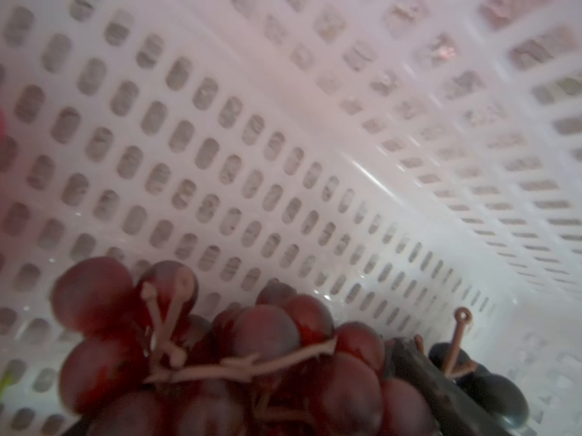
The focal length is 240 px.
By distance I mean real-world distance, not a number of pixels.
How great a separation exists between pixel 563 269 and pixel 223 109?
0.159 meters

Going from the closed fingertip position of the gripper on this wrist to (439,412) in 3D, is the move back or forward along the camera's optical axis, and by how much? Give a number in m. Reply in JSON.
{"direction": "back", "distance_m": 0.026}

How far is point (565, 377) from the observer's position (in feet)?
0.445

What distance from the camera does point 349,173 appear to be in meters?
0.105

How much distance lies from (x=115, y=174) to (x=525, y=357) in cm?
22.8

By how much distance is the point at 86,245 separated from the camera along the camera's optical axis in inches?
3.18

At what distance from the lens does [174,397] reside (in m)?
0.064

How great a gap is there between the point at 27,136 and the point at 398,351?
13.8cm

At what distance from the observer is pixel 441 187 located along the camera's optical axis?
10.0 cm

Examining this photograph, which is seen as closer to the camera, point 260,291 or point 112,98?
point 112,98

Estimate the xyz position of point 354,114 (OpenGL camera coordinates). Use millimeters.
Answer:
(22, 34, -85)

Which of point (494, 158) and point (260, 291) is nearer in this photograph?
point (494, 158)

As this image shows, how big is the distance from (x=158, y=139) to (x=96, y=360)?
63 millimetres

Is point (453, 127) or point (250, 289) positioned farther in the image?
point (250, 289)

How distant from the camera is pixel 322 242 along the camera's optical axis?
10.9 cm

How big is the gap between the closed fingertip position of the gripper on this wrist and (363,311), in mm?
48

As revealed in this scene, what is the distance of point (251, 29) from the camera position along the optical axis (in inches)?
2.85

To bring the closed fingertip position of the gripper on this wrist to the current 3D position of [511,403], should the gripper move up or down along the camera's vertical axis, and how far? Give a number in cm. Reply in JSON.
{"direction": "down", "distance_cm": 2.2}

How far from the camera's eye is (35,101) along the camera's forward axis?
0.069m

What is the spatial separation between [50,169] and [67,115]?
0.016 metres

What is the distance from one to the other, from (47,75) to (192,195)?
0.166 feet

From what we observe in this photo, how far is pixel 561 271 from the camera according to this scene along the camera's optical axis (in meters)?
0.115

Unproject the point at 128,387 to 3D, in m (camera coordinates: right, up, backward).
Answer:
(-0.044, -0.043, -0.066)

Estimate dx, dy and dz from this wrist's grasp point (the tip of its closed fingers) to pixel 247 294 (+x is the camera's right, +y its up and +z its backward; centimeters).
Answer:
(-1.6, 1.9, -0.7)

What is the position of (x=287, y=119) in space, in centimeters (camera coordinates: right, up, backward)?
(-0.1, 3.5, -9.1)
